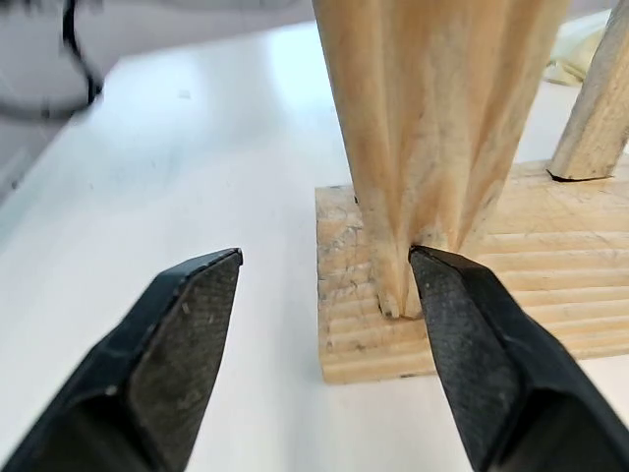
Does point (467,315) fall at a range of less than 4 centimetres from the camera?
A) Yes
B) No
B
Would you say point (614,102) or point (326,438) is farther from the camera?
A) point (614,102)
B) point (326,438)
A
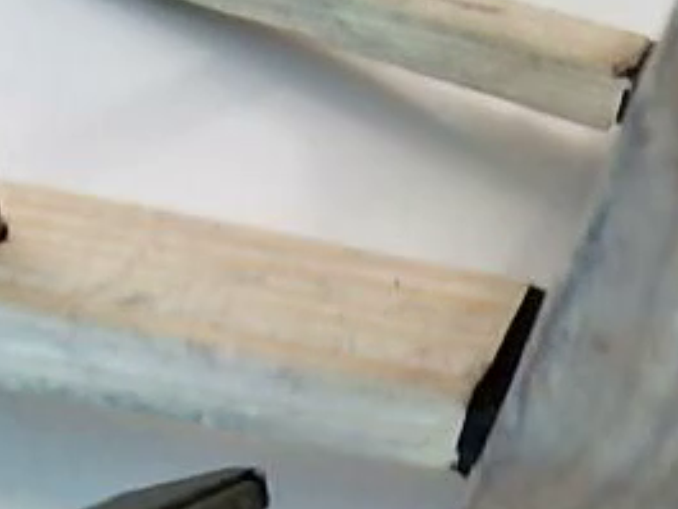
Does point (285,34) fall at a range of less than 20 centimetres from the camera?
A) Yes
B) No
B
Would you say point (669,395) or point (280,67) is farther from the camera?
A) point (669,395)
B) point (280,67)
B
